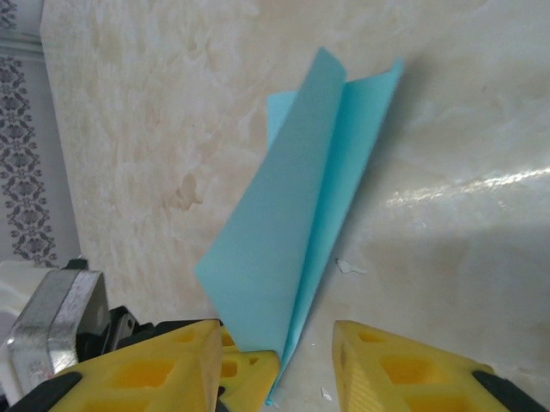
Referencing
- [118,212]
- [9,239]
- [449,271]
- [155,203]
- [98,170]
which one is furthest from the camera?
[9,239]

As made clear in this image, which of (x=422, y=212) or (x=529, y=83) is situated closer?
(x=529, y=83)

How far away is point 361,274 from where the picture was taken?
0.155m

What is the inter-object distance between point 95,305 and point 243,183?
10.6 cm

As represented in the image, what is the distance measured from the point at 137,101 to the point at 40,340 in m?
0.259

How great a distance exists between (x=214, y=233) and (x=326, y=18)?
0.161 meters

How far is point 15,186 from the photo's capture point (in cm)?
66.8

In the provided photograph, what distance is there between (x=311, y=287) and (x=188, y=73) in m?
0.179

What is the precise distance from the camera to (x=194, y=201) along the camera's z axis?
0.269 m

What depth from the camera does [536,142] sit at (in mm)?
99

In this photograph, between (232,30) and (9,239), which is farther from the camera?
(9,239)

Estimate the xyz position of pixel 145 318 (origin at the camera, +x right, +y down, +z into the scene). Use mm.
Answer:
(-158, 133, 411)

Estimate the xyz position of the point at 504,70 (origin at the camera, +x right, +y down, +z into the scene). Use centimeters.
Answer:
(7.0, -4.3, 10.3)

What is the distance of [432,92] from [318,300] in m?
0.113

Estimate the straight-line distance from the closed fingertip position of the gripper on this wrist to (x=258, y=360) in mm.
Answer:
101

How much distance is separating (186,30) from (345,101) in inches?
6.39

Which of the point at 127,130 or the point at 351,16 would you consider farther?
the point at 127,130

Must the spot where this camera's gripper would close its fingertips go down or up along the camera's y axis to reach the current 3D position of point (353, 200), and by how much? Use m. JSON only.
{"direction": "up", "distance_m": 0.039}

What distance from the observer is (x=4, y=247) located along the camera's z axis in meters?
0.645

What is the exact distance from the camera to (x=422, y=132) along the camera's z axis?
0.408 ft

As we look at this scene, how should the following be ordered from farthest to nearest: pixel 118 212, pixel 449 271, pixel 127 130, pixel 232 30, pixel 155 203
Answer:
pixel 118 212 > pixel 127 130 > pixel 155 203 > pixel 232 30 > pixel 449 271

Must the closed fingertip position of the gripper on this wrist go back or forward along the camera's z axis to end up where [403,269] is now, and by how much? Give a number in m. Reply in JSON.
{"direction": "forward", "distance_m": 0.045}

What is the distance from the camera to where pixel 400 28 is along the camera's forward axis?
0.125m

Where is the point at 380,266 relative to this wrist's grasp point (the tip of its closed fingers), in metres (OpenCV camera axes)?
(0.045, -0.011, 0.053)

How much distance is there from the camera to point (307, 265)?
0.168 meters

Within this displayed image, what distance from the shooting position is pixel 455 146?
11.6cm

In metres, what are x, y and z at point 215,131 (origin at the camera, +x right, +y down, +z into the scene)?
(-0.041, -0.053, 0.231)
